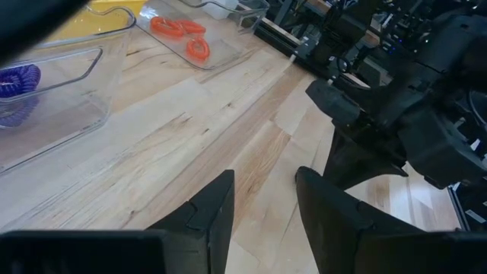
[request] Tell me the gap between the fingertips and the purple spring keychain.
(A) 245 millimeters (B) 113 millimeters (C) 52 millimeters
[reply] A
